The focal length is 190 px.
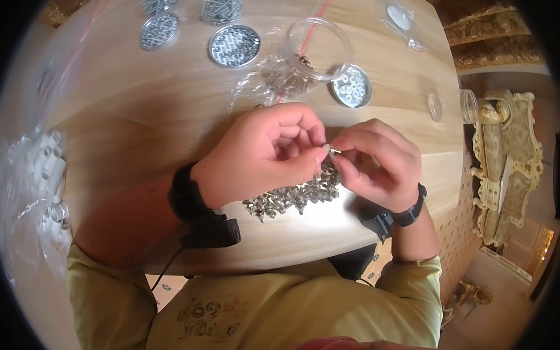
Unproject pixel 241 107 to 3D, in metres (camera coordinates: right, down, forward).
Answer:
(-0.047, -0.083, 0.219)

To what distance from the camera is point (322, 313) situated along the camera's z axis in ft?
0.59

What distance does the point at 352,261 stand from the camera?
393mm

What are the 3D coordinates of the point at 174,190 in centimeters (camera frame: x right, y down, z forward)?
(-10.5, 1.5, 16.7)

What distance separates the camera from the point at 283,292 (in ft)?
0.74

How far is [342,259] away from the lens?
38.8cm

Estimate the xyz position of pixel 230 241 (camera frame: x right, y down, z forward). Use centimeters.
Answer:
(-5.5, 7.3, 19.6)

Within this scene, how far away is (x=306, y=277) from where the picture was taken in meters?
0.28

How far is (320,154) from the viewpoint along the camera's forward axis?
170 millimetres

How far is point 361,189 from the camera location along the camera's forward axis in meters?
0.18

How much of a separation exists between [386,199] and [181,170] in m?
0.22

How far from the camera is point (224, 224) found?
0.644 ft

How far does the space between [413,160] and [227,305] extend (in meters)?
0.26

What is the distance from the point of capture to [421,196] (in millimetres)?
210
